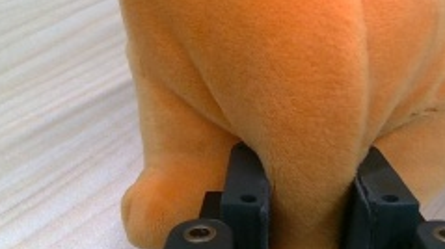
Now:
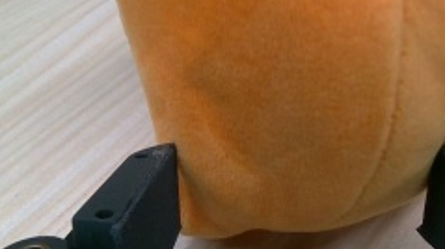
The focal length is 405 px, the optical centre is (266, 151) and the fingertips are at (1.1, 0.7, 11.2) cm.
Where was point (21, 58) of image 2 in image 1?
[3, 45]
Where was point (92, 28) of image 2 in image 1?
[78, 27]
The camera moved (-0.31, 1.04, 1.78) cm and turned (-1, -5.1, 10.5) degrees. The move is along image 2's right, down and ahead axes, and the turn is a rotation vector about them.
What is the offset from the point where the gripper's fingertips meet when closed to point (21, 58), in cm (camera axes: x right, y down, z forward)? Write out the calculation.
Same point in image 1: (3, 45)
Lens distortion: small
Without the rotation = (3, 45) rotated by (1, 5.1, -10.5) degrees = (36, 87)
Parallax in y = 87 - 58 = 29 px
Pixels from centre = 87 - 151 = -64 px
Depth = (focal length × move down - pixels from centre × move ahead) / parallax = (405 × 1.04 - (-64) × 1.78) / 29 = (421.2 - (-113.92)) / 29 = 535.12 / 29 = 18.5 cm
Right of the camera ≈ -11.4 cm
Down from the camera ≈ -4.3 cm
From the fingertips = (right, down, depth) - fingertips = (-11.4, -4.3, 18.5) - (1.1, 0.7, 11.2) = (-12.5, -5.0, 7.3) cm
Between the fingers? no
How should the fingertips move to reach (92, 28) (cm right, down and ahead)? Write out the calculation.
Same point in image 1: (78, 27)
Lens distortion: small
Without the rotation = (78, 27) rotated by (1, 5.1, -10.5) degrees = (100, 56)
Parallax in y = 56 - 28 = 28 px
Pixels from centre = 56 - 151 = -95 px
Depth = (focal length × move down - pixels from centre × move ahead) / parallax = (405 × 1.04 - (-95) × 1.78) / 28 = (421.2 - (-169.1)) / 28 = 590.3 / 28 = 21.1 cm
Right of the camera ≈ -9.2 cm
Down from the camera ≈ -6.5 cm
From the fingertips = (right, down, depth) - fingertips = (-9.2, -6.5, 21.1) - (1.1, 0.7, 11.2) = (-10.3, -7.2, 9.9) cm
Between the fingers? no
